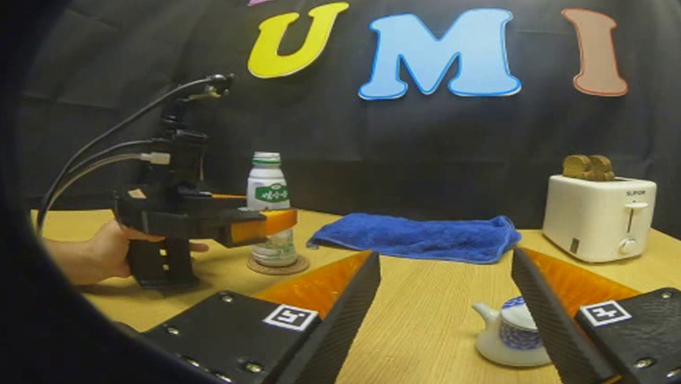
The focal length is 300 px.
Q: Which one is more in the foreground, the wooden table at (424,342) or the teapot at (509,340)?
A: The teapot is in front.
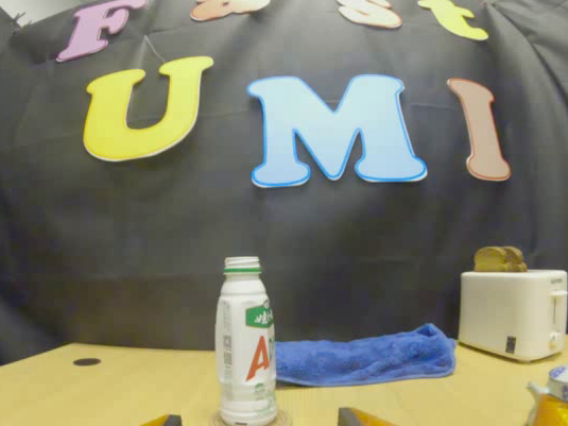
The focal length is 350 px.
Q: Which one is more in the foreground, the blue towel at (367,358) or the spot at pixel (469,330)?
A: The blue towel at (367,358) is in front.
